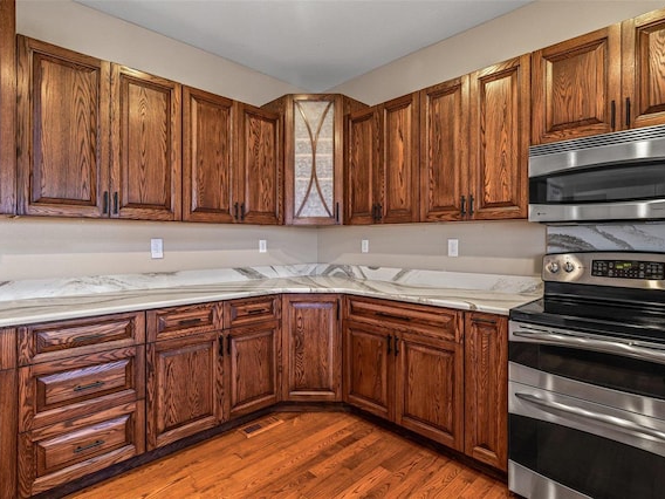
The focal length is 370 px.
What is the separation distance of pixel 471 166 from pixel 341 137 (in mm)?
1099

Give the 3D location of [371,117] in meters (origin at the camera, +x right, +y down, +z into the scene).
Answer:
(0.29, -1.00, 2.84)

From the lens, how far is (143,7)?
2334 mm

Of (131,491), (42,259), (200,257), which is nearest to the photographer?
(131,491)

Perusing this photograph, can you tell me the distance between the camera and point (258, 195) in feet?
9.38

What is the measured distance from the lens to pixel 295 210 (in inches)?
118

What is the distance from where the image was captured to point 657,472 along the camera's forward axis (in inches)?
56.5

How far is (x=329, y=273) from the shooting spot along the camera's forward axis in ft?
11.6

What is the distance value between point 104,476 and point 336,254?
2.36 metres

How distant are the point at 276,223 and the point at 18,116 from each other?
1.69m

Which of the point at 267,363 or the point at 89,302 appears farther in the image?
the point at 267,363

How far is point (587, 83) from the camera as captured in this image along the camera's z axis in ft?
6.30

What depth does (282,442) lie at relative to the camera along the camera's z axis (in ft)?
7.48

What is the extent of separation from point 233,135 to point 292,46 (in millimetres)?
845

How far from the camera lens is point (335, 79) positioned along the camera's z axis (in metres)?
3.47

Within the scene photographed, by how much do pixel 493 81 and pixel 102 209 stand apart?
2392mm

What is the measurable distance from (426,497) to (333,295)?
1284 mm

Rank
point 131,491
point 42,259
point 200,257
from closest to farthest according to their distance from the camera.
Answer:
1. point 131,491
2. point 42,259
3. point 200,257

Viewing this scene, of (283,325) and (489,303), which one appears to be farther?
(283,325)

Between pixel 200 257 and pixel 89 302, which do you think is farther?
pixel 200 257

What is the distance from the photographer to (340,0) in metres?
2.32

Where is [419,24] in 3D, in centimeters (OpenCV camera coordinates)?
(60, -155, 260)

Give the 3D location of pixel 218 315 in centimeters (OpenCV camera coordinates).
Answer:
(-71, 41, 229)
